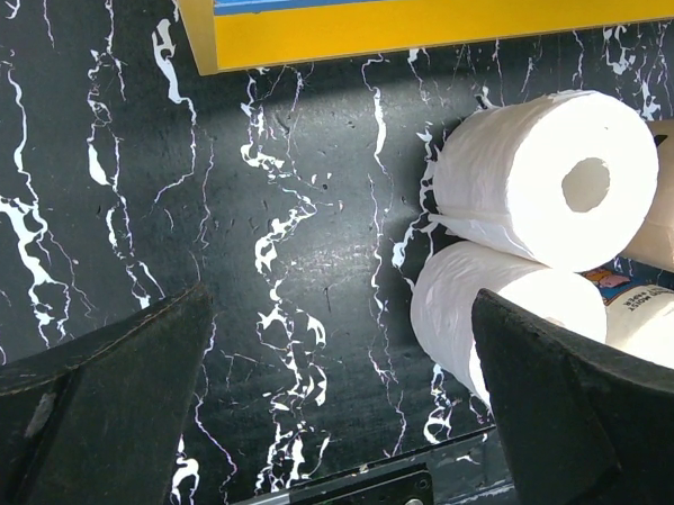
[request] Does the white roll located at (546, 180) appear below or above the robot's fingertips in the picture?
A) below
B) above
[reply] B) above
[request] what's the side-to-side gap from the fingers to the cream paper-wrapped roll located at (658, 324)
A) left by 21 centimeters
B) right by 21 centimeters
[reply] B) right by 21 centimeters
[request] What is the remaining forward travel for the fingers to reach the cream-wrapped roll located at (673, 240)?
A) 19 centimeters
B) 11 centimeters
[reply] B) 11 centimeters
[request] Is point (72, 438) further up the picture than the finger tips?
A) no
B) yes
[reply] A) no
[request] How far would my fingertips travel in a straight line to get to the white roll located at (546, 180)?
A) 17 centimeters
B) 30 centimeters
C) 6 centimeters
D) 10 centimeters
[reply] A) 17 centimeters
